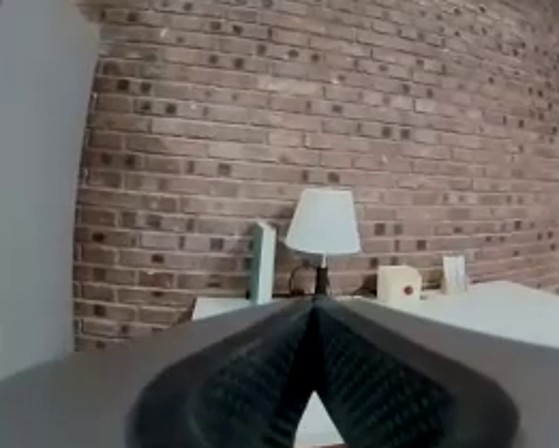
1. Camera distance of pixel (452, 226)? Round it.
45 inches.
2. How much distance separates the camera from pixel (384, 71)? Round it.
40 inches.
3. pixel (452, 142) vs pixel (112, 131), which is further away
Pixel (452, 142).
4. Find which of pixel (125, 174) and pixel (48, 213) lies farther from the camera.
Pixel (125, 174).
